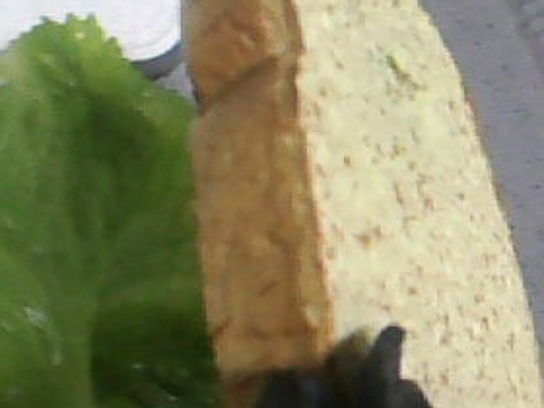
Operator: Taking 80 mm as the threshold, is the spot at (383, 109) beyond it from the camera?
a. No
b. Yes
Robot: b
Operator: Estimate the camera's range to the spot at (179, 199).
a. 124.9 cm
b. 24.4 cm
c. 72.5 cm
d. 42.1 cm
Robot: b
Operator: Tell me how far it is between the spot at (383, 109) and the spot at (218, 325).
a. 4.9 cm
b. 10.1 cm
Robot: a
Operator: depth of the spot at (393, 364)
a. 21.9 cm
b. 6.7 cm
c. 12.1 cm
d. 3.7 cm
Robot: c
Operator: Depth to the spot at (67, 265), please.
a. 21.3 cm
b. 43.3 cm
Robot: a
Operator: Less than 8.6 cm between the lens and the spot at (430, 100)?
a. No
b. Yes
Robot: a
